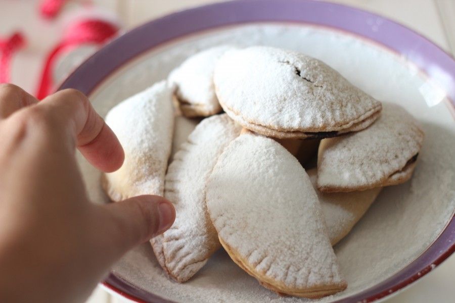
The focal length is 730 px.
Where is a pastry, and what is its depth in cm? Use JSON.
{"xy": [191, 197], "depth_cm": 41.2}
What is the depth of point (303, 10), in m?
0.514
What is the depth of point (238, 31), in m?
0.524
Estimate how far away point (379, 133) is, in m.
0.422
